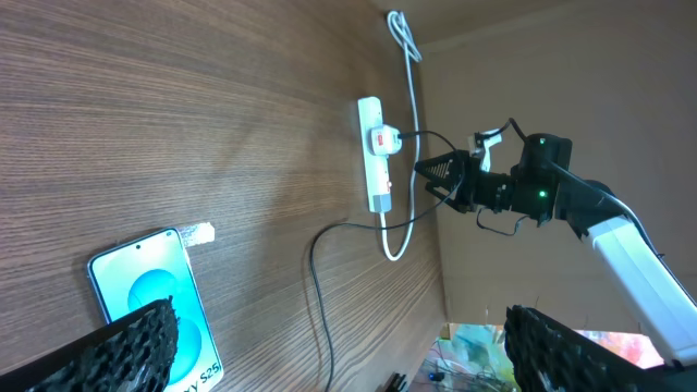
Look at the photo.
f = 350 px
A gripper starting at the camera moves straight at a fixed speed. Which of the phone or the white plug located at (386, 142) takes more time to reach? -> the white plug
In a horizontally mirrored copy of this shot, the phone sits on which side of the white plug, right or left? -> right
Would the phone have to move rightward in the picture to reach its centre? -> yes
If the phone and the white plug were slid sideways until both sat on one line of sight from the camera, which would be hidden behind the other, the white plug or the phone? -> the white plug
